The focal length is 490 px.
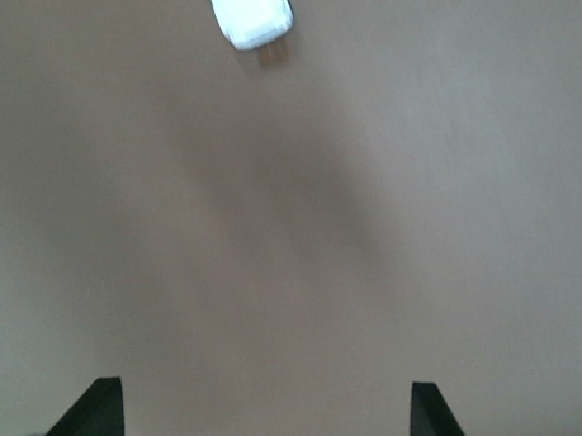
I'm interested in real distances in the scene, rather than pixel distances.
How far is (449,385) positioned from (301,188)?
198mm

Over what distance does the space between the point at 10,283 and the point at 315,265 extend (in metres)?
0.271

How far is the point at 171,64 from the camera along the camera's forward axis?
37.2 cm

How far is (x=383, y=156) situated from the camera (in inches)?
14.19

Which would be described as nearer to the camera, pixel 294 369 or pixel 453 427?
pixel 453 427

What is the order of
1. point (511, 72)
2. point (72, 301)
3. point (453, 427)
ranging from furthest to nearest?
point (72, 301) → point (511, 72) → point (453, 427)

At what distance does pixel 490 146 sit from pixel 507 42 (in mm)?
72

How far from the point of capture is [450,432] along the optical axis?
11.7cm

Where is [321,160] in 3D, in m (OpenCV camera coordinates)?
(0.023, -0.043, 0.369)

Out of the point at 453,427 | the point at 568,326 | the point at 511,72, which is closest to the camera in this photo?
the point at 453,427

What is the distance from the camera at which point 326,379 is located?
40.6 cm

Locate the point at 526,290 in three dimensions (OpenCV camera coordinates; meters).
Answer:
(0.178, 0.055, 0.364)

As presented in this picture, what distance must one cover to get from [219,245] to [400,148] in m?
0.160

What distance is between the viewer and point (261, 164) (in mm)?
377

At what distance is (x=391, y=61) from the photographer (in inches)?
13.61

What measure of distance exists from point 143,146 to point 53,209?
0.099 meters

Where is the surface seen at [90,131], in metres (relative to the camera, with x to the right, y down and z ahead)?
(-0.160, -0.069, 0.393)

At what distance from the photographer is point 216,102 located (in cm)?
37.2

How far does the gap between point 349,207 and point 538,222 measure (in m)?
0.138

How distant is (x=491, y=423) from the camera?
0.391 m

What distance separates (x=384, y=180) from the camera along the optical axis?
1.195 feet

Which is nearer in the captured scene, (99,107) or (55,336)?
(99,107)
